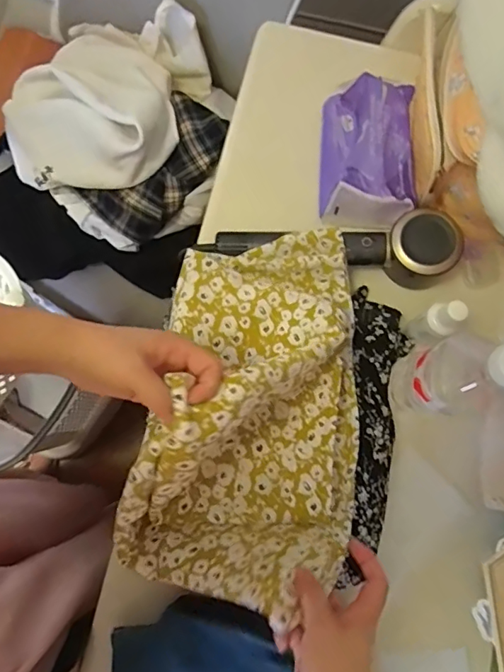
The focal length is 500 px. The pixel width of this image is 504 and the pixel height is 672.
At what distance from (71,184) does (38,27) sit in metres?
0.298

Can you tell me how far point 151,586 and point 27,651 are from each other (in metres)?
0.147

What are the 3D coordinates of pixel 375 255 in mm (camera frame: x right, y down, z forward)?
(135, -88, 548)

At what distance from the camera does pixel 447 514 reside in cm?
51.8

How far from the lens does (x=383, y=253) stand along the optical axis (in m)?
0.545

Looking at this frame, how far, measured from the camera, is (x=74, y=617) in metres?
0.515

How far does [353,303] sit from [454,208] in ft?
0.520

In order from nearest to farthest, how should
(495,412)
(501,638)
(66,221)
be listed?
(501,638) < (495,412) < (66,221)

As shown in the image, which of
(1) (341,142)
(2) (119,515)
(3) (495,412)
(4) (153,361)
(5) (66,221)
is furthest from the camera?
(5) (66,221)

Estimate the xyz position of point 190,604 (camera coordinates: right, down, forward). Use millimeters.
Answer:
(-58, 255, 476)

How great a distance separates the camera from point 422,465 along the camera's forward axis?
0.546 metres

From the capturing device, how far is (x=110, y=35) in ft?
2.792

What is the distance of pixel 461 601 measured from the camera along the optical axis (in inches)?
18.74

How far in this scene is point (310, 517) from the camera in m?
0.460

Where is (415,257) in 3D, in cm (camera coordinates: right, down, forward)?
(17.4, -8.3, 53.3)

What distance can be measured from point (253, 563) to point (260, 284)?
25.9 centimetres

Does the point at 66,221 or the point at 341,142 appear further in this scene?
the point at 66,221

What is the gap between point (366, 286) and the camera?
577 millimetres

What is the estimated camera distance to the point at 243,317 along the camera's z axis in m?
0.492

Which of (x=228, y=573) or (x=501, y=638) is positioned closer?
(x=228, y=573)

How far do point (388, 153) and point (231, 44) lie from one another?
661 mm

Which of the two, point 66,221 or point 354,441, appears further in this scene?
point 66,221

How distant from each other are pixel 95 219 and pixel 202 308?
1.397 ft
